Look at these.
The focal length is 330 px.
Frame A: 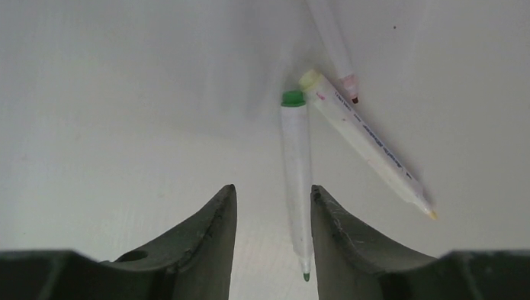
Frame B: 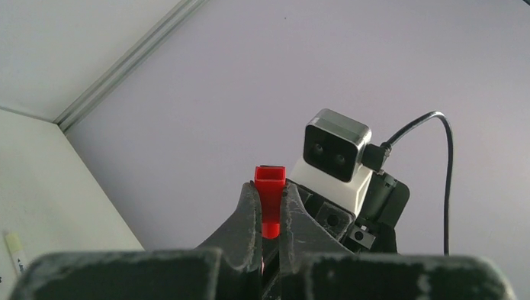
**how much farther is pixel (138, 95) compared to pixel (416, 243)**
16.9 centimetres

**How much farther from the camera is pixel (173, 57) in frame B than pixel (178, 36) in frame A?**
63.4 centimetres

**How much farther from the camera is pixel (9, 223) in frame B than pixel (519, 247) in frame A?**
26.7 centimetres

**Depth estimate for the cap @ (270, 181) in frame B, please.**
13.9 centimetres

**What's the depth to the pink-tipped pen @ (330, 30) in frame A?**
15.8 centimetres

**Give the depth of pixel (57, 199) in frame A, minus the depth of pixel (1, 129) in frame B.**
-41.5 centimetres

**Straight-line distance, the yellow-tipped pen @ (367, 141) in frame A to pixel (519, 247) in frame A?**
12.8 centimetres

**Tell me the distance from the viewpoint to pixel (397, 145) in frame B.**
66.0 centimetres

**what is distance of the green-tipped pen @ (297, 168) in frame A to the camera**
17.7 centimetres

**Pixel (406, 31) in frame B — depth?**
68.8 centimetres

